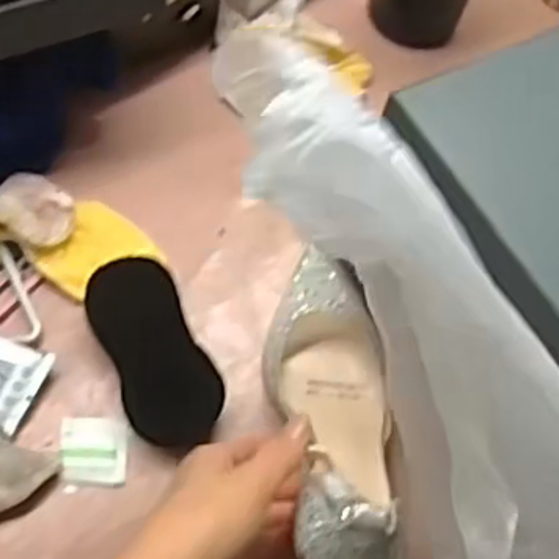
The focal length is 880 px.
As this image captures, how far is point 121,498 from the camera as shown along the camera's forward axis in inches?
21.52

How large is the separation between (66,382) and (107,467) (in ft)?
0.226

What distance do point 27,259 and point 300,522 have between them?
0.895 feet

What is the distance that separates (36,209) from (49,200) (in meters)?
0.014

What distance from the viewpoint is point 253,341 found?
61.6 centimetres

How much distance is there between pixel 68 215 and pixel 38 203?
23 mm

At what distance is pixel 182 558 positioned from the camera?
0.383 metres

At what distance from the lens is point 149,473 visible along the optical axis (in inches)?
21.81

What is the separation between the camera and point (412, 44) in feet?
2.508

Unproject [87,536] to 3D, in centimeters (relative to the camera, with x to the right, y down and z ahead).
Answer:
(-12.1, 16.2, 53.6)

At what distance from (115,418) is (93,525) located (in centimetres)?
7.1

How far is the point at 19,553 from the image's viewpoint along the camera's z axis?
1.724 feet

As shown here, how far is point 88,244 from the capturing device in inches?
24.19

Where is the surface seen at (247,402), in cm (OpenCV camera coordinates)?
(-2.2, 8.4, 59.0)

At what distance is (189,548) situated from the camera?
15.19 inches

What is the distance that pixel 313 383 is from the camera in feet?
1.925

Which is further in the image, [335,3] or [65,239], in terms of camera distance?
[335,3]

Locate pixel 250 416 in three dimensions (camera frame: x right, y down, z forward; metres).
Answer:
(-0.020, 0.092, 0.586)
